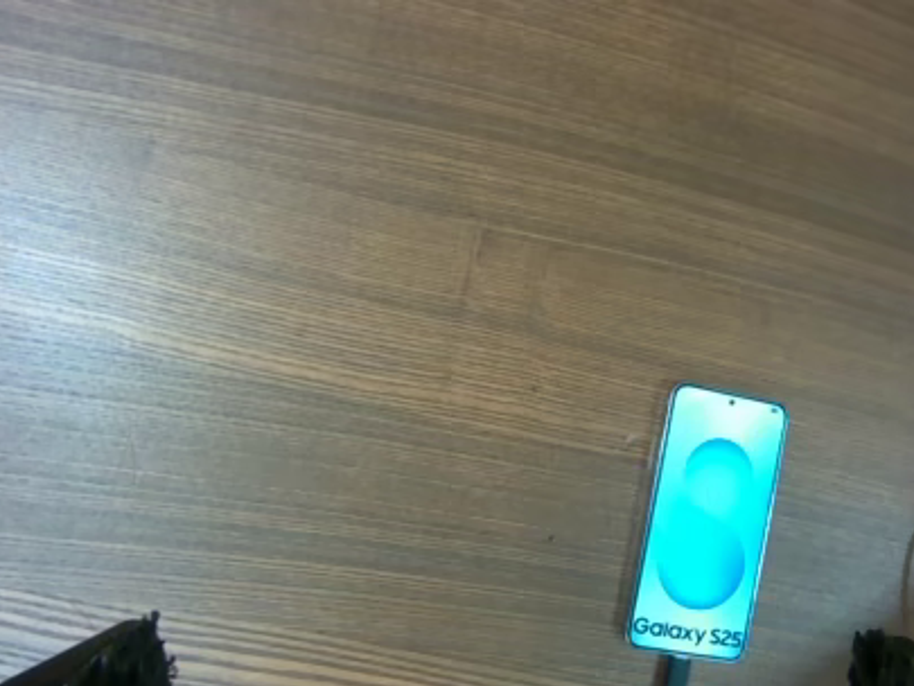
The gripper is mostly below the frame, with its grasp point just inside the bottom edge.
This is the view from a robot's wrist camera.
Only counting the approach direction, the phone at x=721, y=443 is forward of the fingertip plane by 28.2 cm.
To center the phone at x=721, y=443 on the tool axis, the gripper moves 10.8 cm right and 12.2 cm down.
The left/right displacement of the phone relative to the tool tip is 10.8 cm right.
